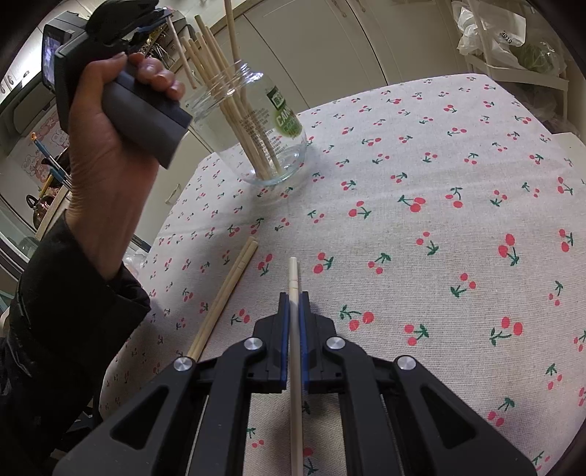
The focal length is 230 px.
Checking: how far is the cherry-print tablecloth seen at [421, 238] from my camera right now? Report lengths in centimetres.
~11.1 cm
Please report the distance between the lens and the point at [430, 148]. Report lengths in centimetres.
~13.9 cm
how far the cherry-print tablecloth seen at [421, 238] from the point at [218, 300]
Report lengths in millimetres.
~146 mm
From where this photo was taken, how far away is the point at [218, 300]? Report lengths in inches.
~6.4 in
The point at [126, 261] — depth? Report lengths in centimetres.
~65.0 cm
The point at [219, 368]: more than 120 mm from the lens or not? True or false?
False
